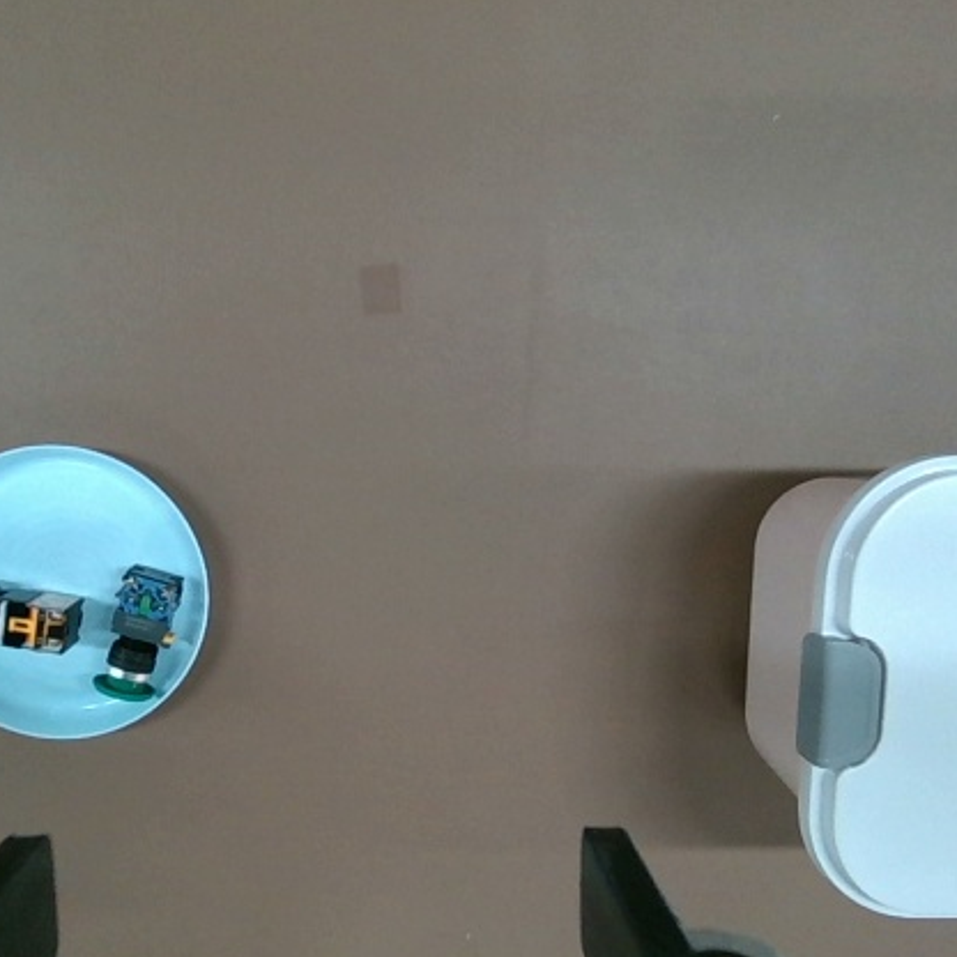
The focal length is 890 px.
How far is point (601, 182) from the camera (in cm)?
54.1
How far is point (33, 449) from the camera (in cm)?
53.2
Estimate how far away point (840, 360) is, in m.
0.559
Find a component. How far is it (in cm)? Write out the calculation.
Pixel: (8, 615)
Opposite edges: (12, 648), (23, 586)
Apparent span = sqrt((23 - 12)^2 + (648 - 586)^2) = 63 px
Actual span: about 3.7 cm
Depth = focal length * actual span / apparent span = 890 * 3.7 / 63 = 52.3 cm
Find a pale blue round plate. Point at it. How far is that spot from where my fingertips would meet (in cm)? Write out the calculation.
Where the fingertips would meet: at (323, 848), depth: about 16.4 cm
Pale blue round plate: at (58, 518), depth: about 55.6 cm
Forward = object depth - fingertip depth = 55.6 - 16.4 = 39.2 cm
Right of the fingertips: about -19.0 cm
Down from the fingertips: about -5.8 cm
Straight-line distance = sqrt(forward^2 + right^2 + down^2) = sqrt(39.2^2 + (-19.0)^2 + (-5.8)^2) = 43.9 cm
